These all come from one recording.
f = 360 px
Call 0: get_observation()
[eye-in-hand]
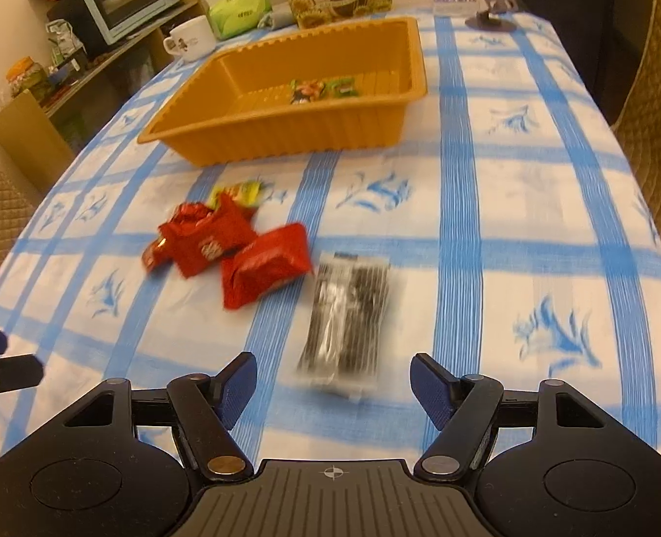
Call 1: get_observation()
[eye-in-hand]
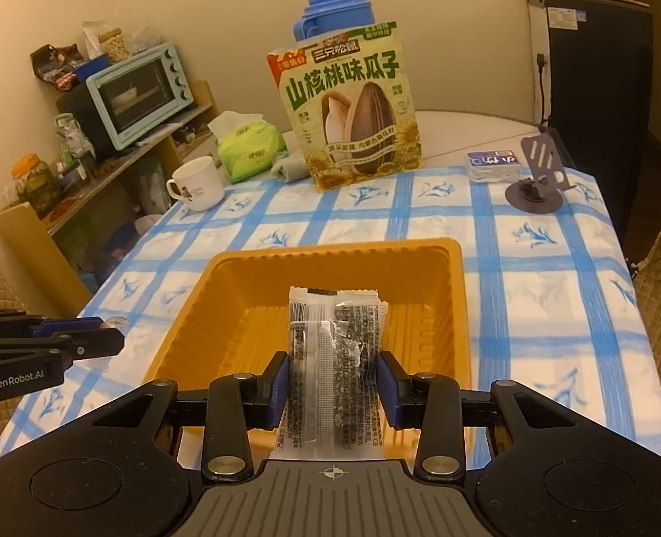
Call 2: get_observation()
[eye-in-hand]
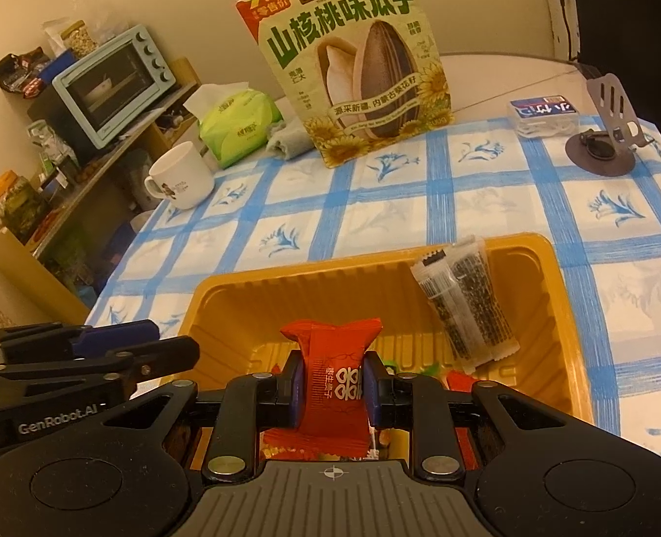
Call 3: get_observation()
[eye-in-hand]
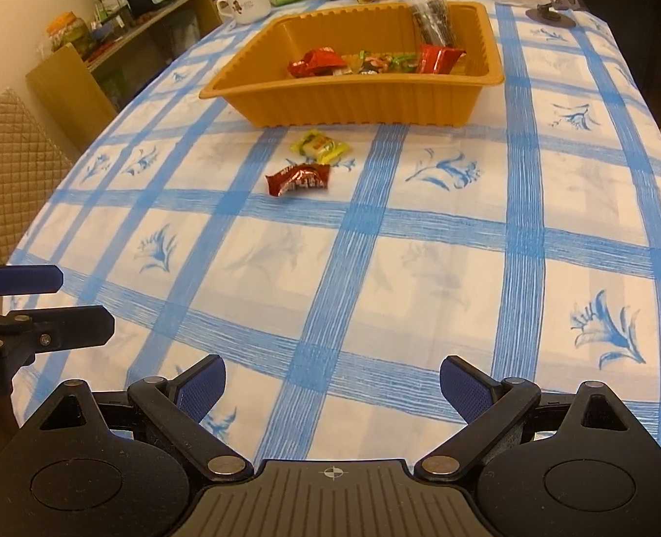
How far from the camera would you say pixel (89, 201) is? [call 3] 39.7cm
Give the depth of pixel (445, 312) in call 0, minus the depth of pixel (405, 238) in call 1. -25.0cm
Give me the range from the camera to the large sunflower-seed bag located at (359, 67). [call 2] 37.8cm
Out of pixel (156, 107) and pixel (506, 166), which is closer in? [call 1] Pixel (506, 166)
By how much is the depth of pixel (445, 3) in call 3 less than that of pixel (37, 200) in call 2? 52.5cm
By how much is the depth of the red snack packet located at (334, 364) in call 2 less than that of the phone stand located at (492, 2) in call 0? 27.9cm
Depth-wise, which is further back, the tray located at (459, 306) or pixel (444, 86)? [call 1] Pixel (444, 86)
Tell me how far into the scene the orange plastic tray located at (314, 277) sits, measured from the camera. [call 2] 26.2cm
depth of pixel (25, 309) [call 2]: 90.3cm
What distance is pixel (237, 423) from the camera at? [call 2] 7.0cm
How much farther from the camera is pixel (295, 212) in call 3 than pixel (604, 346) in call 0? 11.5cm
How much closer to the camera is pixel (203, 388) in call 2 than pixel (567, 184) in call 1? 14.6cm
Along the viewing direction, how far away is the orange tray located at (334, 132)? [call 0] 30.0cm
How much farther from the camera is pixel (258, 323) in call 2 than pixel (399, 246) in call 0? 5.8cm
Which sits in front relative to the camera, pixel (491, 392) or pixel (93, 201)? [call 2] Pixel (491, 392)
